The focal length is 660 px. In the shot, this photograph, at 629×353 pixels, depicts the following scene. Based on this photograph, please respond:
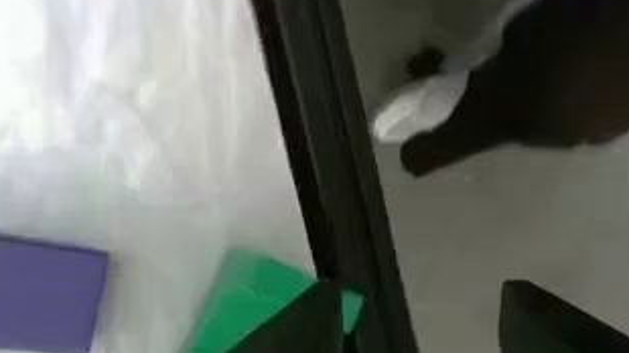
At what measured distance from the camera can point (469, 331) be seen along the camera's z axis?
21.4 cm

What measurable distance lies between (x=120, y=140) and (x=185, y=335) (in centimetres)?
5.5

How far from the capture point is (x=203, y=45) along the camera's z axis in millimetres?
184

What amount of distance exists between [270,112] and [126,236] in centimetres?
5.3

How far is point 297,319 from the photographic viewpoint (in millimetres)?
88

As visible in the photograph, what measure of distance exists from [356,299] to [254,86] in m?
0.069

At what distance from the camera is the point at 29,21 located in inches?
6.60

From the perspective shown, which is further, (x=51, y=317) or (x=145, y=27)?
(x=145, y=27)

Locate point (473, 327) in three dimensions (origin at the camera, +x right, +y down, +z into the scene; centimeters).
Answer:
(5.3, 5.0, 21.6)

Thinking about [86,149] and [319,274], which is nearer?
[86,149]

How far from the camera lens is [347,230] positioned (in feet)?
0.647

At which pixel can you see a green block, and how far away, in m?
(244, 305), 0.174 m

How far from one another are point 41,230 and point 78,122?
0.029m

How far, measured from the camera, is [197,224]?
0.181 meters

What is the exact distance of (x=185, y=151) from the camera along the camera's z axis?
181 millimetres

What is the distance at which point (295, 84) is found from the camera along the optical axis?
0.193m

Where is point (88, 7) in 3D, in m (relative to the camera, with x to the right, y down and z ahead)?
(-0.058, -0.044, 0.173)
